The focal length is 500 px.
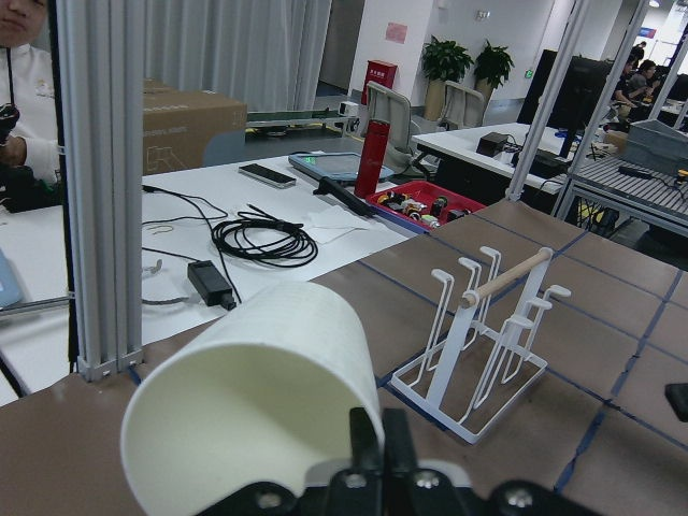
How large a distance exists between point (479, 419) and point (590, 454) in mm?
141

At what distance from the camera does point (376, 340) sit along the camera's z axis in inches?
29.37

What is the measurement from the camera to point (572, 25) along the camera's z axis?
1217 millimetres

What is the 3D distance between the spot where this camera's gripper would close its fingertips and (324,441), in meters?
0.04

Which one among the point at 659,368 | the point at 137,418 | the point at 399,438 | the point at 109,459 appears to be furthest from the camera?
the point at 659,368

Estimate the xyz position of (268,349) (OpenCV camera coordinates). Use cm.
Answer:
(-3.4, 3.9, 21.4)

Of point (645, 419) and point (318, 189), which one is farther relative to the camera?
point (318, 189)

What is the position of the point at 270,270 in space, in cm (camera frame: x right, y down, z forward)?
(-15.5, 2.1, 101.2)

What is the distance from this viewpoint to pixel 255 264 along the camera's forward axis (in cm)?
102.2

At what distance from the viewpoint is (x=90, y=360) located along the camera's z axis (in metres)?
0.55

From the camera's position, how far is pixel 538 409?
2.226ft

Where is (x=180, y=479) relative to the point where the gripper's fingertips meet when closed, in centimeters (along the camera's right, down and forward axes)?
(-7.0, 1.8, 1.1)

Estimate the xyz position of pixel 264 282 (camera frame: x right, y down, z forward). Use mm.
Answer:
(-159, 43, 972)

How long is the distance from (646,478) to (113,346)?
65.0 centimetres

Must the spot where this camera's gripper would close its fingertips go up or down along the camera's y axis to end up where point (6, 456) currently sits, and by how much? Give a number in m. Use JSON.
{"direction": "down", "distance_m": 0.129}

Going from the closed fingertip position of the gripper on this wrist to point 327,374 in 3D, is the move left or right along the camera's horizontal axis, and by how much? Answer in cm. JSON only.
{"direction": "left", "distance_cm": 2.0}

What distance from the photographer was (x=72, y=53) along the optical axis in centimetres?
40.2

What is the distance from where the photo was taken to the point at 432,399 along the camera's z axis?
62.1cm

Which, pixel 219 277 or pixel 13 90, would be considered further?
pixel 13 90

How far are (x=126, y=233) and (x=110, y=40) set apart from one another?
7.28 inches

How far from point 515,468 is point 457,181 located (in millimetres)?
1768

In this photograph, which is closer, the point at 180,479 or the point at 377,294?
the point at 180,479

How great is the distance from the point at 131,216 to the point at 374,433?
1.442ft

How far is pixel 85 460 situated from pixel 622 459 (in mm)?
620

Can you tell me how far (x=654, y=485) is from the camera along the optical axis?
598 millimetres

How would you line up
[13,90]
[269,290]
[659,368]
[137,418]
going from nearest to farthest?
[137,418] → [269,290] → [659,368] → [13,90]

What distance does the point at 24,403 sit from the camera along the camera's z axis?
52.5cm
